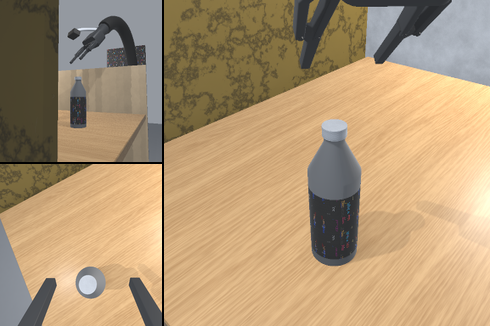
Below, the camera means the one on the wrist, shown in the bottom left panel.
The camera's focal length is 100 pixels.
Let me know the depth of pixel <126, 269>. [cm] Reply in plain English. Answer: The estimated depth of pixel <126, 269> from the camera is 35.6cm.
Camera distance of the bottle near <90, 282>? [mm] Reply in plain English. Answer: The bottle near <90, 282> is at a depth of 168mm.
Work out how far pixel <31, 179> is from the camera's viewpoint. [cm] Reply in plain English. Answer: Relative to the camera, pixel <31, 179> sits at a depth of 48.3cm.
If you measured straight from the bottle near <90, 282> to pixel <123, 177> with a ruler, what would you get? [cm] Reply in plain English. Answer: The bottle near <90, 282> and pixel <123, 177> sit about 53.8cm from each other.
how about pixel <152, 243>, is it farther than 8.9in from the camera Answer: Yes
